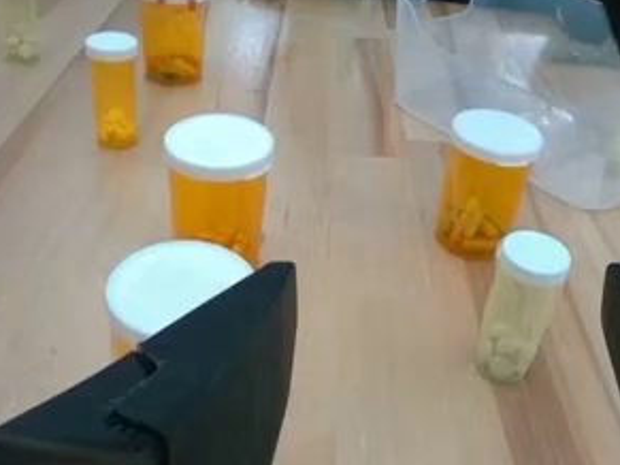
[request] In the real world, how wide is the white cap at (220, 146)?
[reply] 45 millimetres
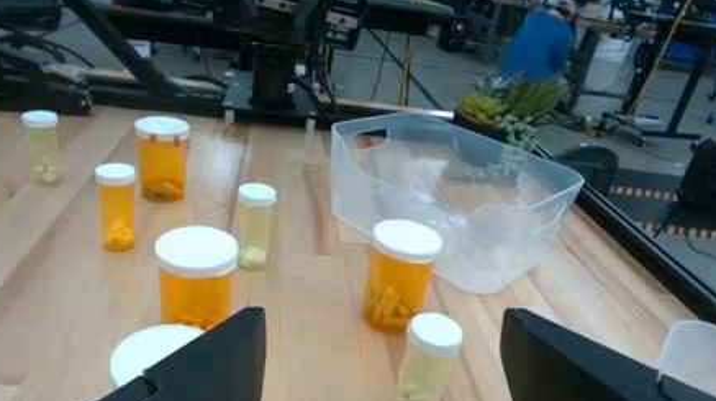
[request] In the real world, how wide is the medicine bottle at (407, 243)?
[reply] 40 millimetres
